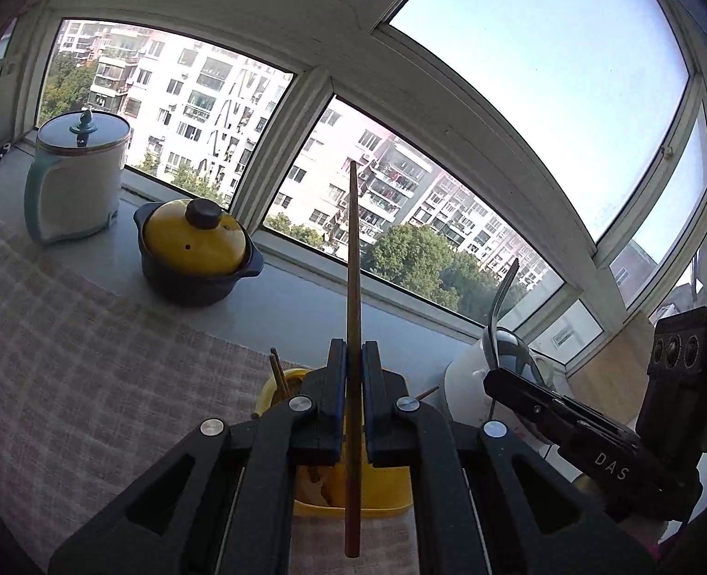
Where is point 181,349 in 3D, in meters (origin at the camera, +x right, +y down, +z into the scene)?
(-0.208, 0.076, 0.292)

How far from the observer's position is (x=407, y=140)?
0.422 meters

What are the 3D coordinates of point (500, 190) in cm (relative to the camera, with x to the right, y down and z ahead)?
(26.8, -17.4, 44.5)

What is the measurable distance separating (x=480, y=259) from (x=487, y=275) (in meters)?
0.066

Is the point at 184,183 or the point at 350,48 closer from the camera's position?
the point at 350,48

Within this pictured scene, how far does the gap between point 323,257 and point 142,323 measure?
377 mm

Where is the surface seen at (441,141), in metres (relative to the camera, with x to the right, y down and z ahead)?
(0.137, -0.226, 0.384)

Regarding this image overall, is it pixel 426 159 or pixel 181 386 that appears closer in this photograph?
pixel 181 386

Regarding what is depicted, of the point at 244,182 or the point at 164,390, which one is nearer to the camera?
the point at 164,390

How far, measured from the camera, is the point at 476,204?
0.533 meters

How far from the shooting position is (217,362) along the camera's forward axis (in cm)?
31.2

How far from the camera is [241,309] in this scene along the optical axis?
39.7 cm

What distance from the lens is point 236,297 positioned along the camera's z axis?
406mm

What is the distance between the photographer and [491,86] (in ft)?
1.218

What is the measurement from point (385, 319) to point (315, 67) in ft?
1.597

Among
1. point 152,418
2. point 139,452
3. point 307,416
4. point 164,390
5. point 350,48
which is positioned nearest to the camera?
point 307,416

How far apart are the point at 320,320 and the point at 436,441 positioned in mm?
427

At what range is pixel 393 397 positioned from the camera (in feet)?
0.280

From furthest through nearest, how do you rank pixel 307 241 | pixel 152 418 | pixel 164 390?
pixel 307 241, pixel 164 390, pixel 152 418

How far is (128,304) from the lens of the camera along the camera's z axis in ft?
0.908

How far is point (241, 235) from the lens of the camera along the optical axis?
1.219ft

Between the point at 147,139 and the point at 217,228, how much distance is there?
0.954 ft

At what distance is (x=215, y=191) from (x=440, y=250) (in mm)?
484
